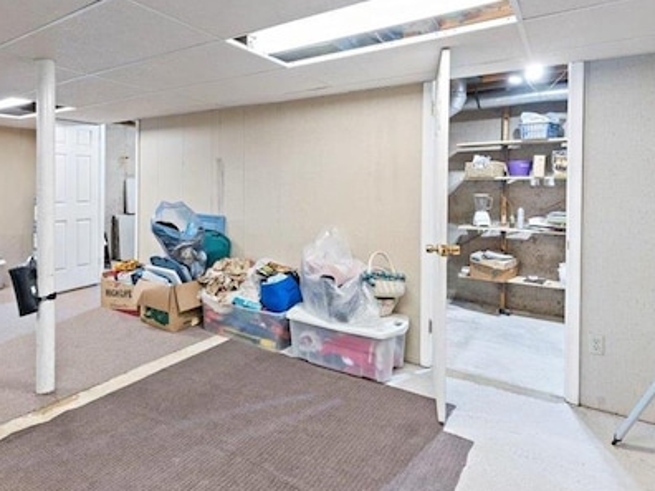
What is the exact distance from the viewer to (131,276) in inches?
163

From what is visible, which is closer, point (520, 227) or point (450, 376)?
point (450, 376)

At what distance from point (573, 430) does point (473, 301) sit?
8.49 ft

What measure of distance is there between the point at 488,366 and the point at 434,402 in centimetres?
85

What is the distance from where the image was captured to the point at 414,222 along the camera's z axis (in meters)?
3.40

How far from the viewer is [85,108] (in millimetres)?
3819

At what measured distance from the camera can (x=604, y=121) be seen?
2765mm

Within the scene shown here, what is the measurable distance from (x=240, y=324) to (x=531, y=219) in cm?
313

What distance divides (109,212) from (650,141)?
6.51 meters

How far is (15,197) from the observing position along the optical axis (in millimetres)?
5201

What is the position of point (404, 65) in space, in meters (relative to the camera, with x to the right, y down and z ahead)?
(0.46, -1.13, 2.69)

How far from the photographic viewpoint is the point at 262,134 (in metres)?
3.93

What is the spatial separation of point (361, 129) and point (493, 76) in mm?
1505

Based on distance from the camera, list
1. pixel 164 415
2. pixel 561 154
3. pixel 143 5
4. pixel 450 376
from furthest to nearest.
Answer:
pixel 561 154, pixel 450 376, pixel 164 415, pixel 143 5

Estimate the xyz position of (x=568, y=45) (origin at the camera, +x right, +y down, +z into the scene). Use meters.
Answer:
(1.23, -1.06, 2.40)

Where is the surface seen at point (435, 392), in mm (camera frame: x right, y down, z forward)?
(573, 807, 2640)

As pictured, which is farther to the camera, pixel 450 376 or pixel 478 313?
pixel 478 313

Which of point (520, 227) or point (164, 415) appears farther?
point (520, 227)

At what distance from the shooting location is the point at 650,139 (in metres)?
2.69

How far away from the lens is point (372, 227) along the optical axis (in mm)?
3567

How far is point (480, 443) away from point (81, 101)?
12.8 feet

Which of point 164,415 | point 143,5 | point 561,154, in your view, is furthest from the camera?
point 561,154

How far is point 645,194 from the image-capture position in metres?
2.73
